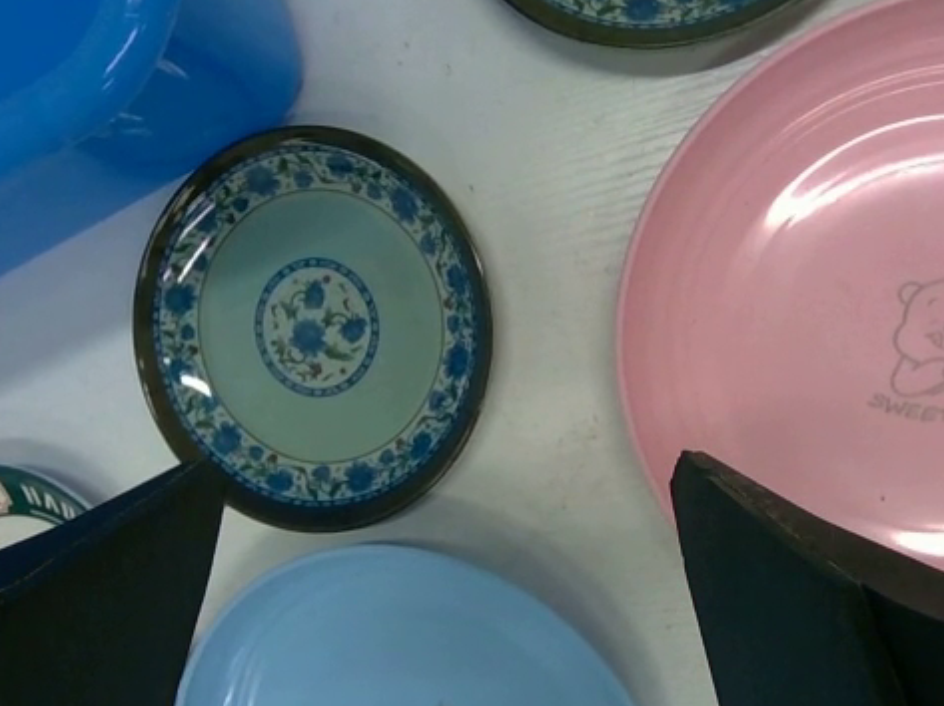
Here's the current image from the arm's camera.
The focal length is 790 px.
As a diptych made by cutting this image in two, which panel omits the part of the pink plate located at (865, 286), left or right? Left.
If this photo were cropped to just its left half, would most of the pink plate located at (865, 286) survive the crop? No.
